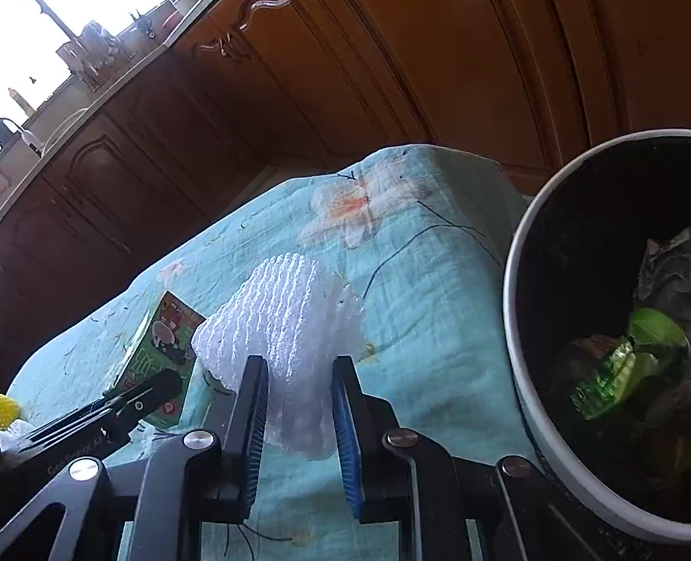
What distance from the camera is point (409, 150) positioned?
0.307 metres

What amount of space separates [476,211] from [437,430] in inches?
6.34

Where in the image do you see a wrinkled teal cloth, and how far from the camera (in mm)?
(418, 333), 192 mm

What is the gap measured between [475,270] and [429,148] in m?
0.148

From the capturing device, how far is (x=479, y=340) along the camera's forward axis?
0.559 ft

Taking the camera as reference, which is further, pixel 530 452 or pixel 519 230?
pixel 519 230

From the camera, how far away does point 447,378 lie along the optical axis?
0.550 feet

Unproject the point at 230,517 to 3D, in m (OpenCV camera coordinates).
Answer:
(-0.022, 0.049, 0.065)

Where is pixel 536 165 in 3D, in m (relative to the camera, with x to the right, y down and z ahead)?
(0.395, -0.226, 0.684)

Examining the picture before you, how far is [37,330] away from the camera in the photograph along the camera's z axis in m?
1.225

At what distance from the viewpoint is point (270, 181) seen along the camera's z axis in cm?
151.2

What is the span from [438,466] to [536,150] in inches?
29.26

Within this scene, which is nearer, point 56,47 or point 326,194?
point 326,194

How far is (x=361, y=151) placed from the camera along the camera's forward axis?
42.03 inches

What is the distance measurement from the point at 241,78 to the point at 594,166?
3.959 ft

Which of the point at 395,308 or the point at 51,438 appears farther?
the point at 395,308

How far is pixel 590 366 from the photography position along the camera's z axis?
0.170 m

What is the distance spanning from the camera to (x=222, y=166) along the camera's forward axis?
4.901 ft
